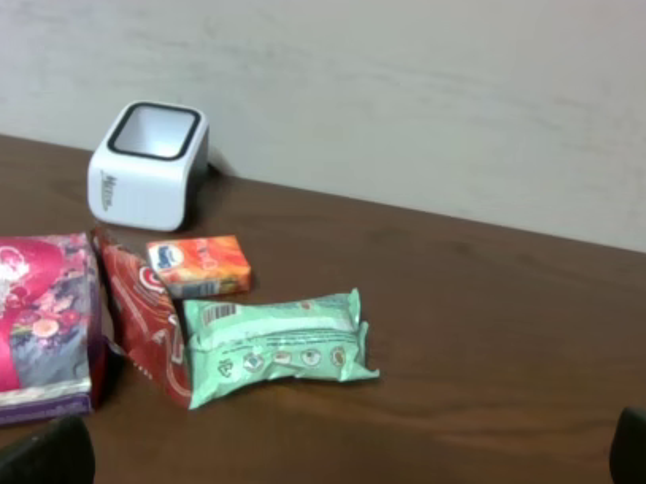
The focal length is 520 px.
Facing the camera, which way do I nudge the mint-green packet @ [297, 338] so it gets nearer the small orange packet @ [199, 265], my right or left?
right
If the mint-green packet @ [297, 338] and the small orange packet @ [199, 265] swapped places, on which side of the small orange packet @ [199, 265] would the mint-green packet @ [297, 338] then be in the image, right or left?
left
